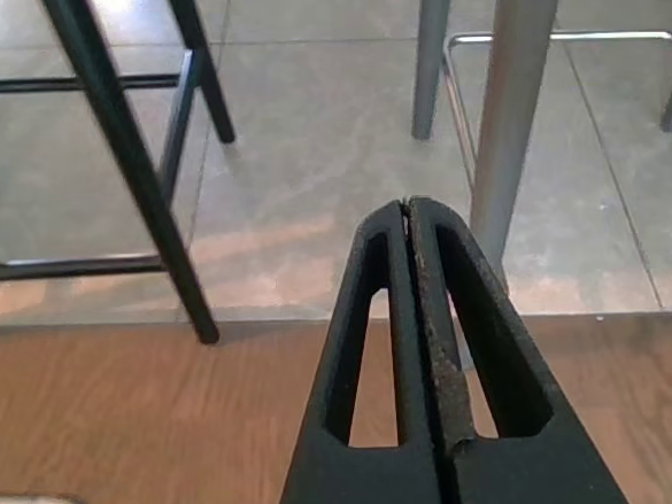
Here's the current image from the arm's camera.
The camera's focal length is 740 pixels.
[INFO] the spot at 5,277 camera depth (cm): 82.5
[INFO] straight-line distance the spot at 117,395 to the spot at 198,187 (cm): 34.5
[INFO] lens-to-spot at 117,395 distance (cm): 86.7
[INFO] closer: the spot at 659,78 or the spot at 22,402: spot at 22,402
